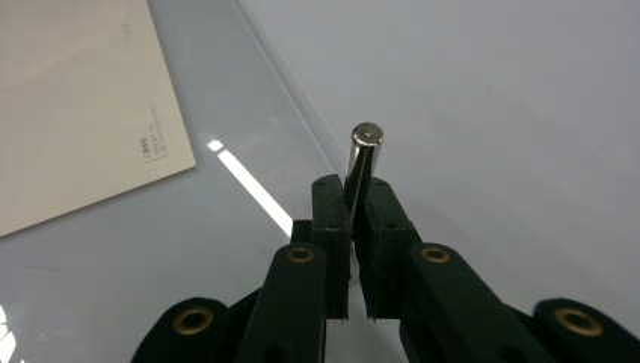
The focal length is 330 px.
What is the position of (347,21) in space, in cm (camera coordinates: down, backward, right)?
(-8.8, -18.1, 1.6)

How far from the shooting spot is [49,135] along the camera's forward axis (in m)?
0.146

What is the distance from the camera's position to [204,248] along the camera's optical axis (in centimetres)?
12.0

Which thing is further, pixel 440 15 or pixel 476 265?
pixel 440 15

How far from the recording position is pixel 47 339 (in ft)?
0.348

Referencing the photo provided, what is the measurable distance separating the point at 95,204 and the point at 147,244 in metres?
0.030

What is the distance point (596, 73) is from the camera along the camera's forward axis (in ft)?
0.528

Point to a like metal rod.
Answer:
(364, 155)

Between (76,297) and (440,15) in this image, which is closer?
(76,297)

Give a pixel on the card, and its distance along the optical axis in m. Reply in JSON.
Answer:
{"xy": [74, 97], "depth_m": 0.156}

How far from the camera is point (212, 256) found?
11.8cm

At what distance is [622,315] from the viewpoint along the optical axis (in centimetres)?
10.7

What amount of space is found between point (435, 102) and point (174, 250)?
12.8cm

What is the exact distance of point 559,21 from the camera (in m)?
0.180

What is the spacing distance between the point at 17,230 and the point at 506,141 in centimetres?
20.0

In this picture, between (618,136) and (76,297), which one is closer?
(76,297)

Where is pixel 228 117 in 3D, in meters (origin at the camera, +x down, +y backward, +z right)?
(-0.029, -0.149, -0.041)

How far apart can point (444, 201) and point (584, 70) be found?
0.110 m

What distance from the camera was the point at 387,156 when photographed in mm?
138
